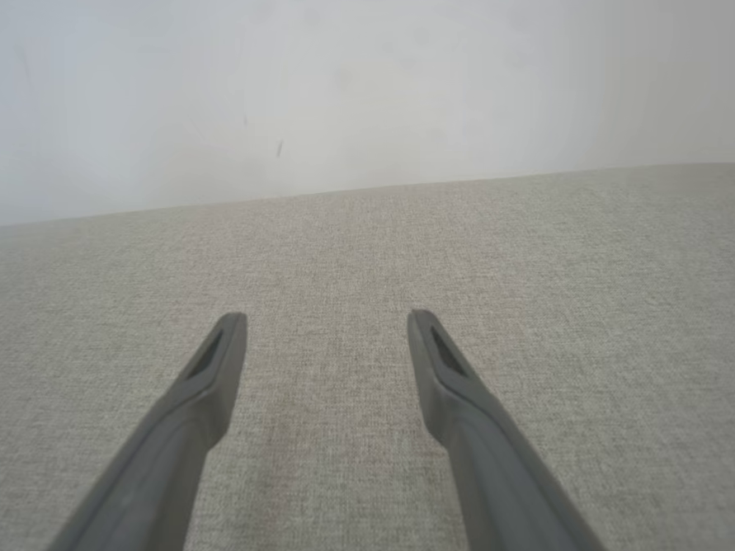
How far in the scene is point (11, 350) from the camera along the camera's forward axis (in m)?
0.18

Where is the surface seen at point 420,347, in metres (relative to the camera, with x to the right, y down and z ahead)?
(0.013, 0.018, 0.098)

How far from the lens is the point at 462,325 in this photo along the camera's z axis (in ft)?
0.58

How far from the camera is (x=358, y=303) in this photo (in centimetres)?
19.3

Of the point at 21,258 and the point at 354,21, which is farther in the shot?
the point at 354,21

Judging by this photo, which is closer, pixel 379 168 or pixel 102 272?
pixel 102 272

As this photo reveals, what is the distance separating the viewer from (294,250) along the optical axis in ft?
0.80

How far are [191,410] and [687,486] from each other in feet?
0.46

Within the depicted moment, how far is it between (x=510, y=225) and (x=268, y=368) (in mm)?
171

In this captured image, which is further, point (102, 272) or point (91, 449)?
point (102, 272)

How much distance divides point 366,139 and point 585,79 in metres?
0.23

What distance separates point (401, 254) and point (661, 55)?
1.304ft

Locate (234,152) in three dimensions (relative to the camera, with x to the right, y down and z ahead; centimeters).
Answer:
(-15.8, -14.6, 48.6)

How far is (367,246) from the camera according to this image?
243 mm

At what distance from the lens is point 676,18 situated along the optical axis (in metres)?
0.41

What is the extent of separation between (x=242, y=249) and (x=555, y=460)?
20.3 centimetres

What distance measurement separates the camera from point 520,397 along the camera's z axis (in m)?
0.14

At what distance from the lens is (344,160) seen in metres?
0.49

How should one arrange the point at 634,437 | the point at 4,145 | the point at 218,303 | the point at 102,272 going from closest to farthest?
the point at 634,437 → the point at 218,303 → the point at 102,272 → the point at 4,145

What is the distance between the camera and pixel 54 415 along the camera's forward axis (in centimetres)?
14.7

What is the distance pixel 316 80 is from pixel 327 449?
41.5cm

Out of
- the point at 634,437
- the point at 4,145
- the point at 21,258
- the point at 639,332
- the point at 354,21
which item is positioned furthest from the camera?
the point at 4,145

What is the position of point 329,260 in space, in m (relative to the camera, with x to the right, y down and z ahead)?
(-0.022, -0.009, 0.231)
